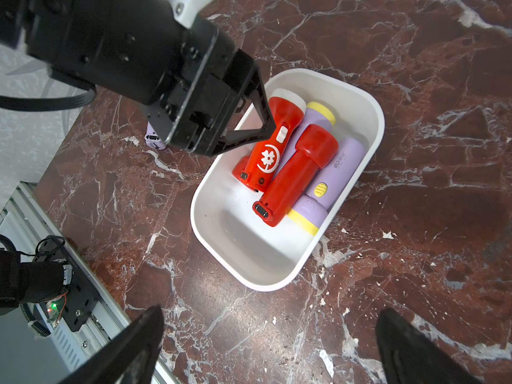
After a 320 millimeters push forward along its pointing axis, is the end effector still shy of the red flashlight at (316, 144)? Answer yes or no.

no

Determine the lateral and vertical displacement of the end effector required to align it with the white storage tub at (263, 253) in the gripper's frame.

8 millimeters left; 119 millimeters down

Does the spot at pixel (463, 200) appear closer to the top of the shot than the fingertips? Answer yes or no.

yes

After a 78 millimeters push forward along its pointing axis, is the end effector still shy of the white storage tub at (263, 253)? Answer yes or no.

yes

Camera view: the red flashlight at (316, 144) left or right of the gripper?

right

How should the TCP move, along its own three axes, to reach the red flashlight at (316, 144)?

54 millimeters right; 24 millimeters up; 182 millimeters forward

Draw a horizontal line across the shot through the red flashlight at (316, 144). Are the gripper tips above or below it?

below

